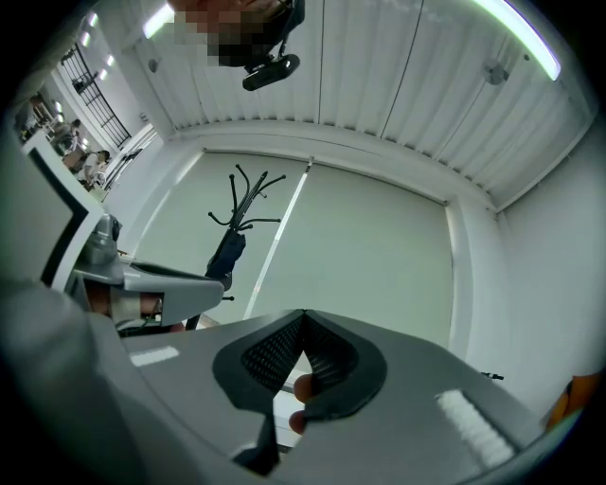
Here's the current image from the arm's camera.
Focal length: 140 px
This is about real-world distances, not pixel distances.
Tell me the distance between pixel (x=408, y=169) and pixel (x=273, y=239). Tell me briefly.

About 1.6 m.

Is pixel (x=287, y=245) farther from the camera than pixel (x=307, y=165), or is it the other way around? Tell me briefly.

Farther: pixel (x=307, y=165)

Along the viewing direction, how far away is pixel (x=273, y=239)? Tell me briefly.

The depth is 1.2 m.

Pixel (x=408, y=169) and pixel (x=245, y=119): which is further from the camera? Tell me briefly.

Pixel (x=245, y=119) is farther.

